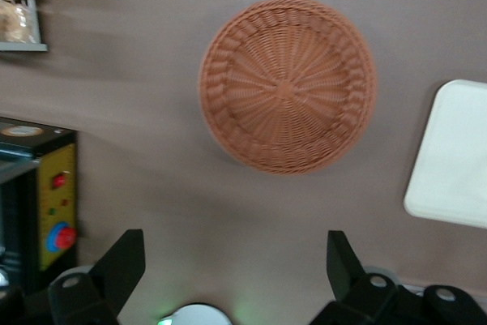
Right now, the basket at pixel (288,85) is 426 mm from the gripper tips.
